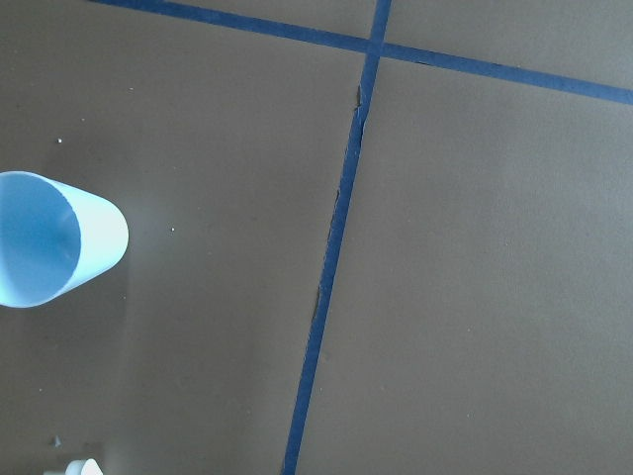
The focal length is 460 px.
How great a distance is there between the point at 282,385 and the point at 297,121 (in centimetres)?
19.7

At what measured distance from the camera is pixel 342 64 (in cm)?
33.4

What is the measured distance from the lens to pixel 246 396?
34.5 cm

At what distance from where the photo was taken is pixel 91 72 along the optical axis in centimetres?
33.7

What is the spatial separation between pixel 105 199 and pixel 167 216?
48 mm

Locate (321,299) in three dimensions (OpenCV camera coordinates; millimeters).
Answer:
(3, 47, 341)

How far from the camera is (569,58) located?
1.083 feet

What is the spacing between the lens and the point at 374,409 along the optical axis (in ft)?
1.13

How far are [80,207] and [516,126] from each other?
299mm

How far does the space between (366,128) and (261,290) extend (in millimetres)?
143

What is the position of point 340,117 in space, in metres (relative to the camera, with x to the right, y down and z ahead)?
(0.017, -0.087, 0.335)

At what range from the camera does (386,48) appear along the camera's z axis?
33.2 centimetres

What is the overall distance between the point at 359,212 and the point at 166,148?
150mm

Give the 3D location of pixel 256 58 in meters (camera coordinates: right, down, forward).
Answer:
(-0.045, -0.130, 0.335)

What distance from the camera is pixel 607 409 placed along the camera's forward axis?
340 mm

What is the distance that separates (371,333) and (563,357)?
143 mm

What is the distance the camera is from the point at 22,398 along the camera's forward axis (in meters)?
0.35

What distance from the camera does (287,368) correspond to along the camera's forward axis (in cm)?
34.4
